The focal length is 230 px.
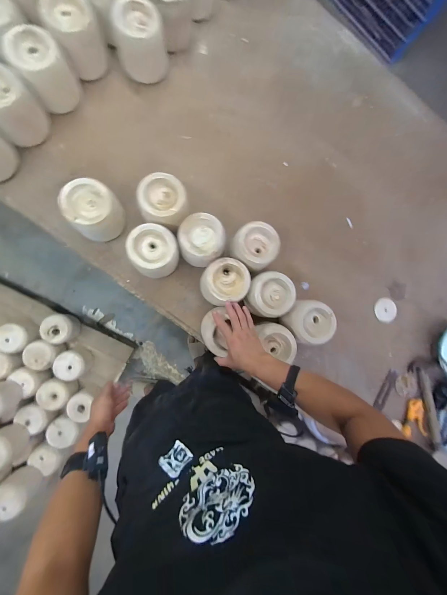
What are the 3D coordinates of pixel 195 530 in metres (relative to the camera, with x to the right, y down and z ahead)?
(-0.027, 0.229, 0.226)

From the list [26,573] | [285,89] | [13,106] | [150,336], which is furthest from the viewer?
[150,336]

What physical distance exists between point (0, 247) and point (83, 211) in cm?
98.4

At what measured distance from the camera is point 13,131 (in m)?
0.600

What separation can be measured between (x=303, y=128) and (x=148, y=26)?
20.12 inches

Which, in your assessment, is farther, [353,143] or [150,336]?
[150,336]

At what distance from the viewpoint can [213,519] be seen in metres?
0.230

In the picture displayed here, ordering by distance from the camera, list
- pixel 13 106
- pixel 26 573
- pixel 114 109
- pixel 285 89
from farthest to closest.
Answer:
1. pixel 285 89
2. pixel 114 109
3. pixel 13 106
4. pixel 26 573

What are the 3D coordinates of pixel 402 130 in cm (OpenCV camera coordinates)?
(71.6, -67.1, 92.2)

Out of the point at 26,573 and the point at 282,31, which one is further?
the point at 282,31

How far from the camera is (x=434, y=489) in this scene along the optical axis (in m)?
0.226

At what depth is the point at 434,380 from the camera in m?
0.750

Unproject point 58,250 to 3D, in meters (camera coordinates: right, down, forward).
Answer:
(-0.870, -0.246, 1.210)

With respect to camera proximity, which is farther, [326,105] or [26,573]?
[326,105]

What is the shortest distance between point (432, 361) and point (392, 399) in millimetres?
179

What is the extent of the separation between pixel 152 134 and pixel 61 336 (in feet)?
2.936

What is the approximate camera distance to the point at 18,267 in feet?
3.934

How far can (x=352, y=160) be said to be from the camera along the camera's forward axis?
739mm

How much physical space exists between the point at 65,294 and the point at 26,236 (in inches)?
13.43

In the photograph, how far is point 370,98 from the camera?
27.82 inches

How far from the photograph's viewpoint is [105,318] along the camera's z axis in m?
1.254

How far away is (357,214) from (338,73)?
441 millimetres

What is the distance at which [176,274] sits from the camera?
2.305 feet
